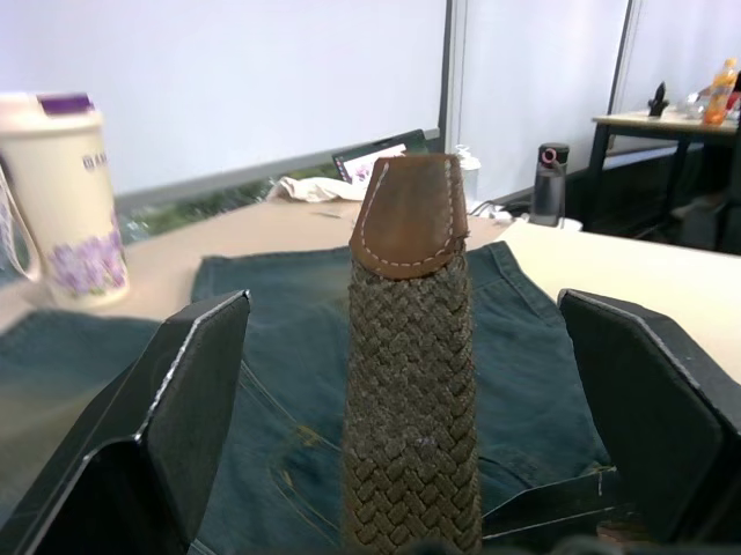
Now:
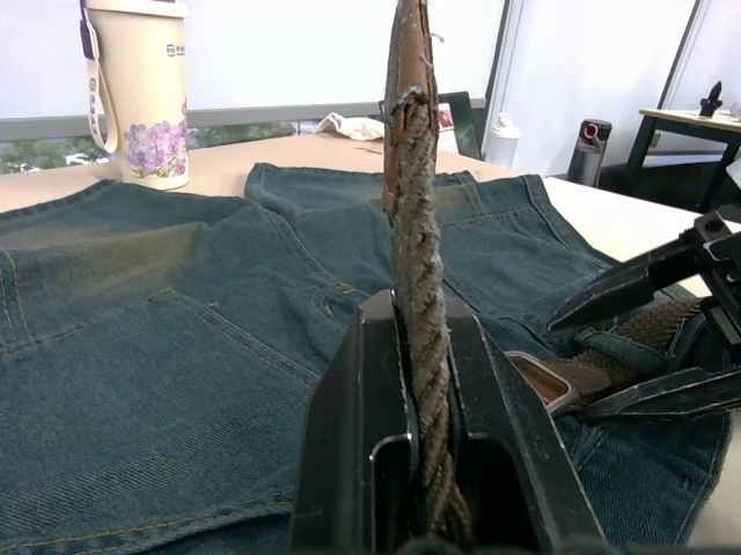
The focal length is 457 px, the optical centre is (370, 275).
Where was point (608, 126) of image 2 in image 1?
[565, 149]
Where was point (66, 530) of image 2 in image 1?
out of view
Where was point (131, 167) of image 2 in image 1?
[61, 289]
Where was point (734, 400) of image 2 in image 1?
out of view
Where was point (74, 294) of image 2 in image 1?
out of view
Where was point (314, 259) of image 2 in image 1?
[268, 396]
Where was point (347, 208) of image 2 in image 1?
[303, 314]
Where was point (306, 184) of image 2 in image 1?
[259, 277]
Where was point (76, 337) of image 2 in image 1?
out of view
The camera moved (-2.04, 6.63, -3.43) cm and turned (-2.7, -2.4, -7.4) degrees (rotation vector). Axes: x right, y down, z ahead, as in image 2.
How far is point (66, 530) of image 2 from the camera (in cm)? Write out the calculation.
In image 1: out of view, so can't triangulate
Estimated depth: about 14.6 cm
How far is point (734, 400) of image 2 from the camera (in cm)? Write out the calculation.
In image 1: out of view, so can't triangulate
Estimated depth: about 17.2 cm
